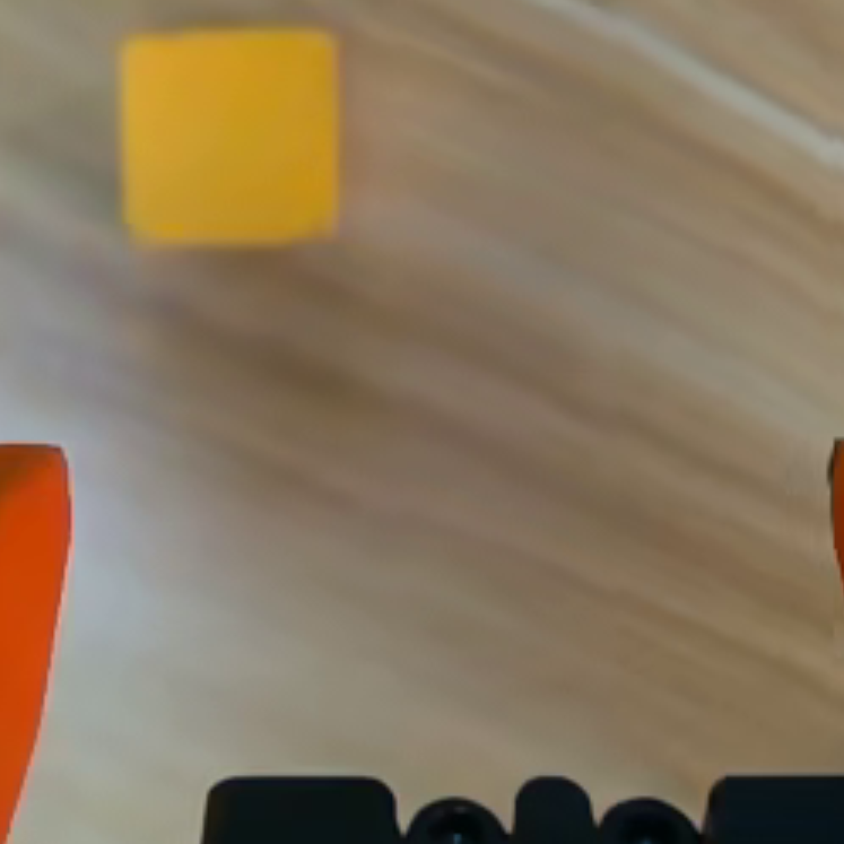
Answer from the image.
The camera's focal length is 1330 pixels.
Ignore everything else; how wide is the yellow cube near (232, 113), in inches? 1.8in.
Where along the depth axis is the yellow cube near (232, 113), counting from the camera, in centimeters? 28.2cm.
